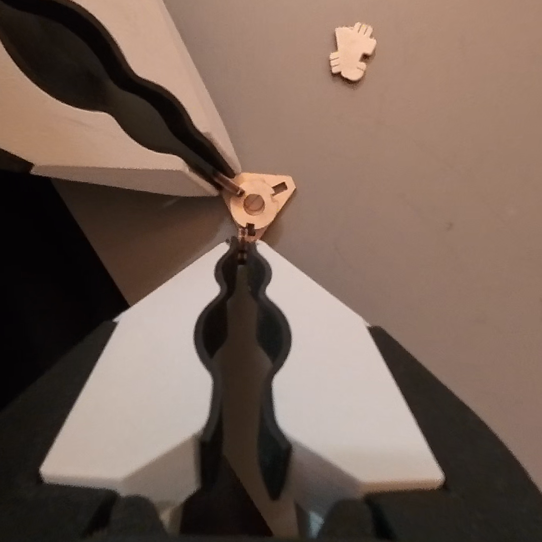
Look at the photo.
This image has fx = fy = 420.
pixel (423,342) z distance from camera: 17.0 cm
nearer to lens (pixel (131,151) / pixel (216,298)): pixel (216,298)
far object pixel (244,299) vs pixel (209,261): pixel (244,299)
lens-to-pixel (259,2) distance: 14.8 cm
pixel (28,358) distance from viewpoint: 16.5 cm
